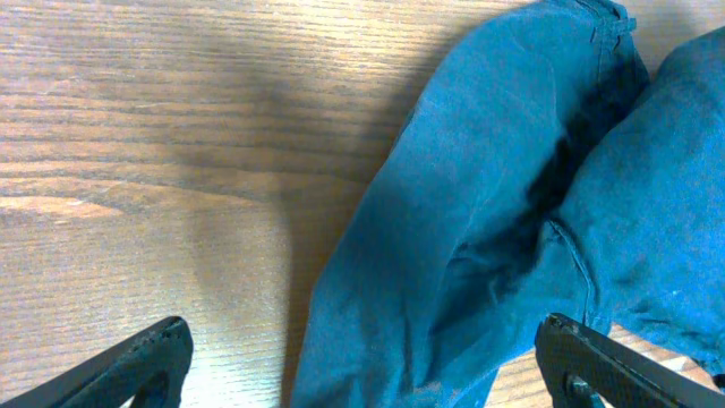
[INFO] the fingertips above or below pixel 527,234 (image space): below
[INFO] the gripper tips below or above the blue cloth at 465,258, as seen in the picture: below
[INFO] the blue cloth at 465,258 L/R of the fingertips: right
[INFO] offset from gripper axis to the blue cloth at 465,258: right 2.0 inches and down 1.3 inches
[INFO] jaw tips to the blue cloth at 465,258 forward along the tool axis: 3.2 inches
